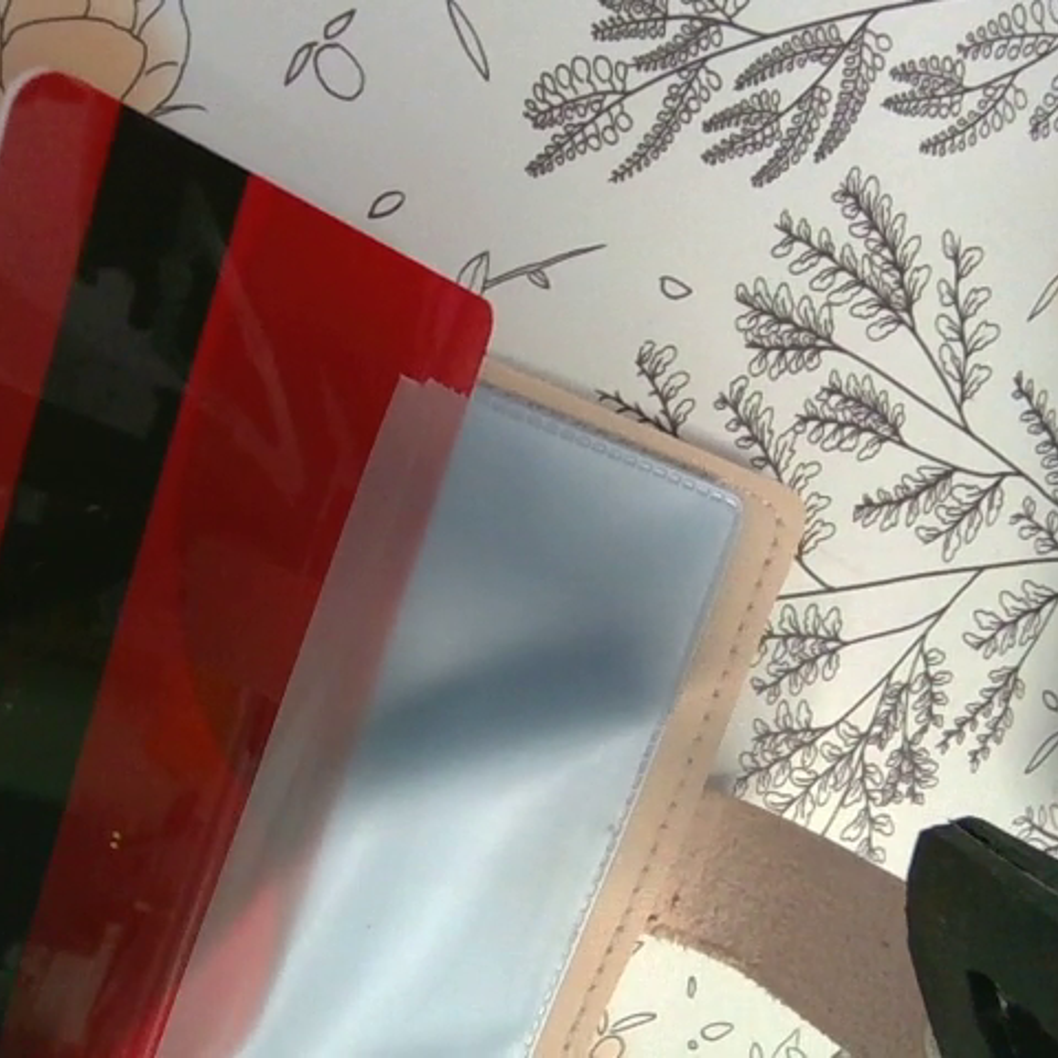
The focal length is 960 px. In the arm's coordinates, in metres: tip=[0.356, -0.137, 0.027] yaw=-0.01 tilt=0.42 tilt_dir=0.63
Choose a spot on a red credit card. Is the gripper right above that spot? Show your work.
Red credit card: at (188, 331)
Where the gripper would land: (414, 792)
Gap right in the picture ≈ -0.023 m
Gap up in the picture ≈ 0.053 m
Picture right, in the arm's axes = (cos(yaw), sin(yaw)) = (cos(-0.01), sin(-0.01)) = (1.000, -0.010)
Picture up, in the arm's axes = (-sin(yaw), cos(yaw)) = (0.010, 1.000)
Move = gap right · picture right + gap up · picture up = -0.023 · (1.000, -0.010) + 0.053 · (0.010, 1.000) = (-0.022, 0.053) m
Goal = tip + move = (0.356, -0.137) + (-0.022, 0.053) = (0.334, -0.084) m
Length of the move = √((-0.022)² + 0.053²) = 0.057 m
Lined up (within 0.02 m)? 0.057 ≥ 0.02, so no
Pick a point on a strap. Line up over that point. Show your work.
Strap: at (779, 904)
Where the gripper would land: (414, 792)
Gap right in the picture ≈ 0.048 m
Gap up in the picture ≈ -0.022 m
Picture right, in the arm's axes = (cos(yaw), sin(yaw)) = (cos(-0.01), sin(-0.01)) = (1.000, -0.010)
Picture up, in the arm's axes = (-sin(yaw), cos(yaw)) = (0.010, 1.000)
Move = gap right · picture right + gap up · picture up = 0.048 · (1.000, -0.010) + (-0.022) · (0.010, 1.000) = (0.048, -0.022) m
Goal = tip + move = (0.356, -0.137) + (0.048, -0.022) = (0.404, -0.159) m
Length of the move = √(0.048² + (-0.022)²) = 0.053 m
Lined up before moving (within 0.02 m)? 0.053 ≥ 0.02, so no
